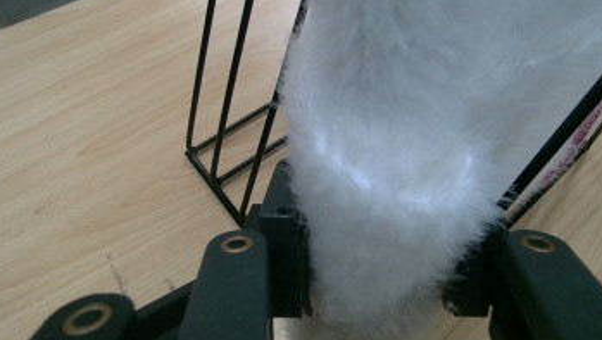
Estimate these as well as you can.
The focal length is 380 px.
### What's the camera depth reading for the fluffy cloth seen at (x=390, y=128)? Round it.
Approximately 3 in.

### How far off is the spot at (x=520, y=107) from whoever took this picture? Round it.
I'd say 3 in.

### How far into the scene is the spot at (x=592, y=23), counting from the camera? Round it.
Close to 3 in.

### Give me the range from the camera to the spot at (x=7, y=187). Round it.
It's 9 in away.

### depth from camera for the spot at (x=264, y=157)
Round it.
Maybe 9 in.

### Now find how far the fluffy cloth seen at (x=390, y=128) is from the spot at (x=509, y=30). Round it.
Roughly 1 in in a straight line.

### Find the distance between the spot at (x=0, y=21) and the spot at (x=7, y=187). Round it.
Looks like 52 in.

